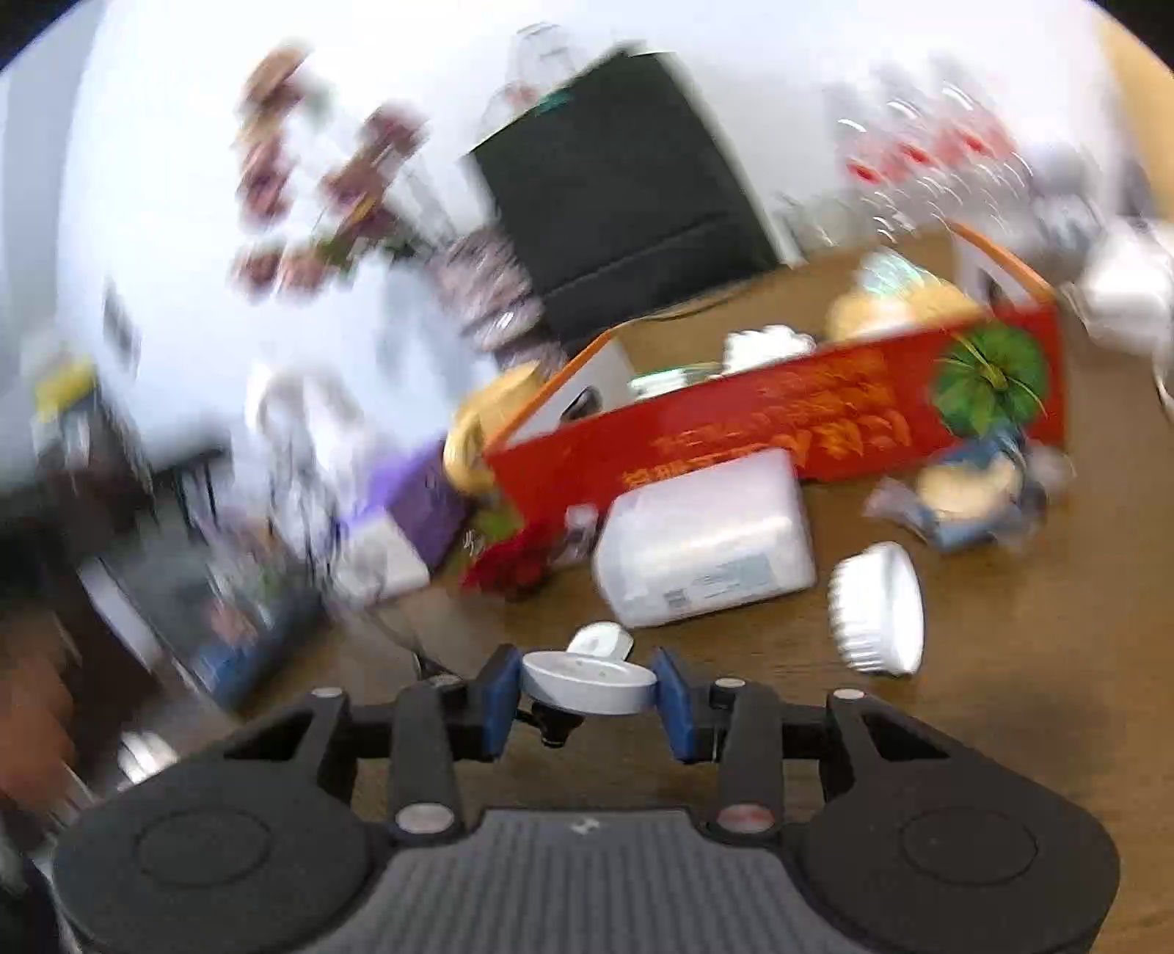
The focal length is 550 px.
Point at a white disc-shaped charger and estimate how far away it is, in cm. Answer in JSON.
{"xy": [564, 680], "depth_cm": 11.8}
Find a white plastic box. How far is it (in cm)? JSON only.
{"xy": [715, 538], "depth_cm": 19.7}
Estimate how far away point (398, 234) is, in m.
0.57
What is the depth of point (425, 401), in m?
0.94
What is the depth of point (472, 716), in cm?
9.4
